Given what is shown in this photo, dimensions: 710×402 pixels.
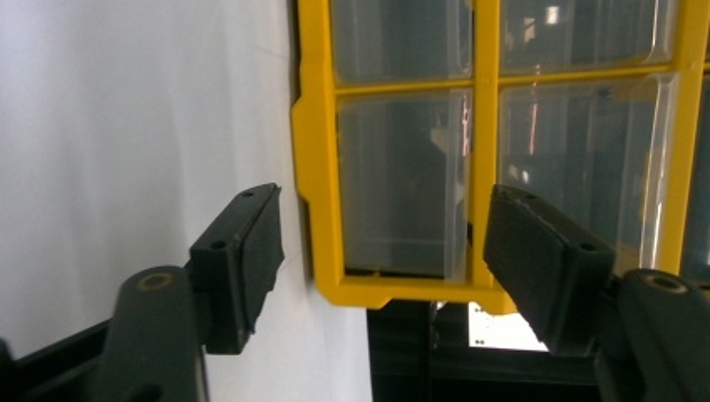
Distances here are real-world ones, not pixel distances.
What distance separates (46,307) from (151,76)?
7.3cm

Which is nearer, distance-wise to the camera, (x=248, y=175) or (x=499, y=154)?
(x=248, y=175)

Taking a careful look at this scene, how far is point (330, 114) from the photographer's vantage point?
0.220 m

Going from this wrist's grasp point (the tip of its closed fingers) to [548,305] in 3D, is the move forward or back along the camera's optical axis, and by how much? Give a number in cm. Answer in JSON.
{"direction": "back", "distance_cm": 3.5}

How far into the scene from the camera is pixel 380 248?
237 millimetres

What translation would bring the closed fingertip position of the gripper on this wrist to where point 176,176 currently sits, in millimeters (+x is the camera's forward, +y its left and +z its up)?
(16, 72, 15)

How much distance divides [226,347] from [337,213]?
15.9 cm

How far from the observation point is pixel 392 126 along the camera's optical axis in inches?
8.68

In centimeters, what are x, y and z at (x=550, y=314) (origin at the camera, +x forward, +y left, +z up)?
(7.7, -4.2, -2.4)

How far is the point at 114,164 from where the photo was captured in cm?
10.3

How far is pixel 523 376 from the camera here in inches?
55.46

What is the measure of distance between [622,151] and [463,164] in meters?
0.084

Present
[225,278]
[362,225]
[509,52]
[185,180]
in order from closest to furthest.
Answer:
[225,278] < [185,180] < [509,52] < [362,225]

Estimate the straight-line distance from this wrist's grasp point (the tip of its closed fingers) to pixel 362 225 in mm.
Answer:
125

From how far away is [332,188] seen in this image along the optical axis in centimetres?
22.4

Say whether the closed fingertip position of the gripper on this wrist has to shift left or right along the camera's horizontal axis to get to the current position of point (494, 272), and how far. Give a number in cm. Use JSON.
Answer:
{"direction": "right", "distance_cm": 3.0}

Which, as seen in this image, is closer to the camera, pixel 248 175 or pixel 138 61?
pixel 138 61

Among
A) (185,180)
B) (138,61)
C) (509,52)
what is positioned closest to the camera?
(138,61)

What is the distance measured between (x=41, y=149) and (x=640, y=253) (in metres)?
0.262

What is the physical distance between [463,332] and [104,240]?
1653 millimetres

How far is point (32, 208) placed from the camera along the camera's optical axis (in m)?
0.083

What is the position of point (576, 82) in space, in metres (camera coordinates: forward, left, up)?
(0.195, -0.120, 0.064)

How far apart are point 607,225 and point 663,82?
0.078 metres

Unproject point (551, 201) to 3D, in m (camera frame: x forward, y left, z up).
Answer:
(0.210, -0.114, -0.001)

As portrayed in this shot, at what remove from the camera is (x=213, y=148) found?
149mm

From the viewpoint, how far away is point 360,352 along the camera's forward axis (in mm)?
411

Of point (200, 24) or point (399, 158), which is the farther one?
point (399, 158)
